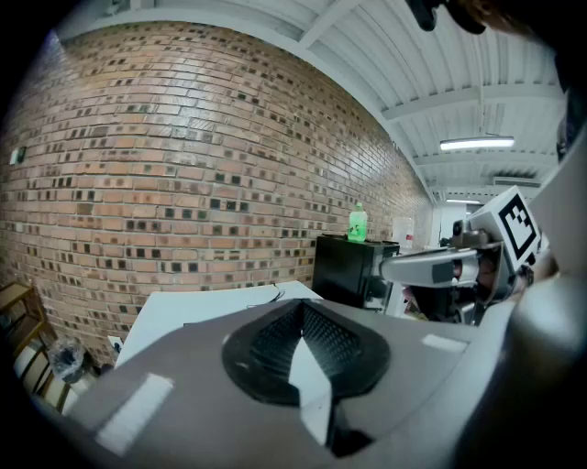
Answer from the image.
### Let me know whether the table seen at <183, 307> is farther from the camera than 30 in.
No

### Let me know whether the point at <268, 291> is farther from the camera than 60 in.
No

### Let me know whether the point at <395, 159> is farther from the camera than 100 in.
No

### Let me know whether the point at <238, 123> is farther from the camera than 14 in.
Yes

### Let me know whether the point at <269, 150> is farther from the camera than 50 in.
No

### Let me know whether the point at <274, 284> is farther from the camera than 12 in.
Yes

